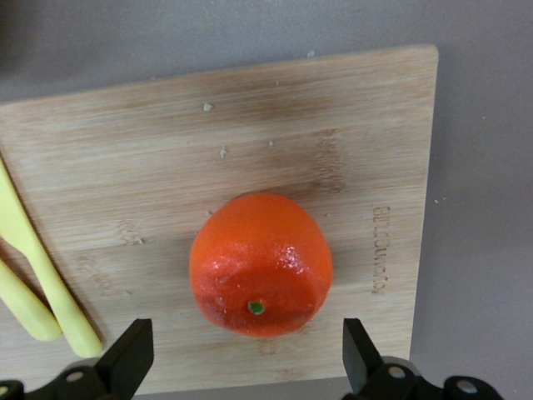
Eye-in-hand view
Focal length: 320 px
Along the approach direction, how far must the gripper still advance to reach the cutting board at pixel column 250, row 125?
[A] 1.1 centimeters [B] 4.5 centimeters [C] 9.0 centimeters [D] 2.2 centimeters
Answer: A
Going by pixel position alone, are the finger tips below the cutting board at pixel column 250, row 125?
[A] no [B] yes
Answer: B
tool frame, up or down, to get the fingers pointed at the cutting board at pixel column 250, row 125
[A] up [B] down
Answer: A
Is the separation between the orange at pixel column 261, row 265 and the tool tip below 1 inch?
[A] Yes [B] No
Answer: B
